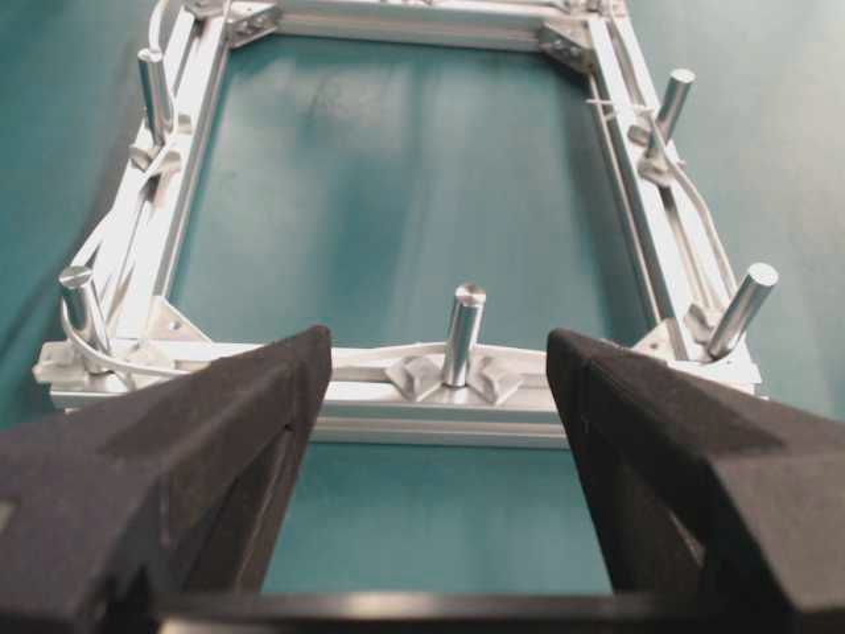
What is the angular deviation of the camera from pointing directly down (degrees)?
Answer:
41
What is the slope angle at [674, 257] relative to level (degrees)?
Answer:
9
